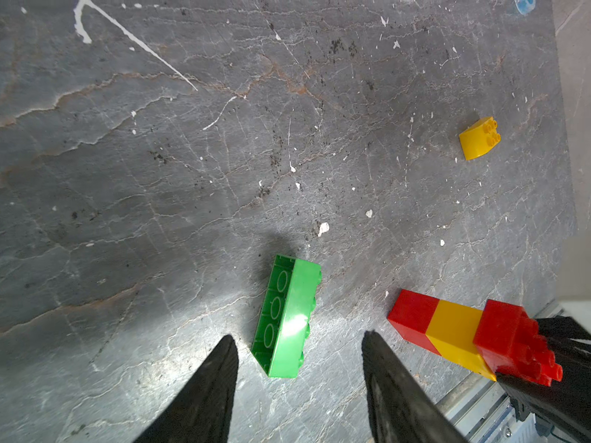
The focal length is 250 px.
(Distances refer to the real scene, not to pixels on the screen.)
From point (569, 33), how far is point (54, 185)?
2.699 feet

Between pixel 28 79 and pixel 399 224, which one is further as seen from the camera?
pixel 399 224

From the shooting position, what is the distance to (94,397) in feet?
0.427

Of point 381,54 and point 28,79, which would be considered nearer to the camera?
point 28,79

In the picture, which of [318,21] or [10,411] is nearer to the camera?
[10,411]

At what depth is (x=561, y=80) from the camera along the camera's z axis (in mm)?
479

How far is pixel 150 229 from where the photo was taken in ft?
0.466

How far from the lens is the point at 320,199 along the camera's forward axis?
196 millimetres

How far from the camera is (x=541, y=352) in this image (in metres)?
0.138

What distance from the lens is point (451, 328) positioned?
181 mm

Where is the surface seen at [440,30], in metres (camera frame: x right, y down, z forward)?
(0.171, -0.211, 0.280)

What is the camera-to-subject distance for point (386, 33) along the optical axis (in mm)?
236

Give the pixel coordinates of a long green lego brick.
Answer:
(287, 318)

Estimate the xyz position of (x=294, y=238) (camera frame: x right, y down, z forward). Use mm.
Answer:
(-1, 11, 184)

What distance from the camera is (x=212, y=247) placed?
157mm

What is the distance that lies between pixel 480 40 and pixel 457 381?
40.5 centimetres

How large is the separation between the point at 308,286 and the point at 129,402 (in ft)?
0.365

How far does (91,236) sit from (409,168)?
255 mm

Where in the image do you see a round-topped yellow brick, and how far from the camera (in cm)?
(478,139), 28.3 cm
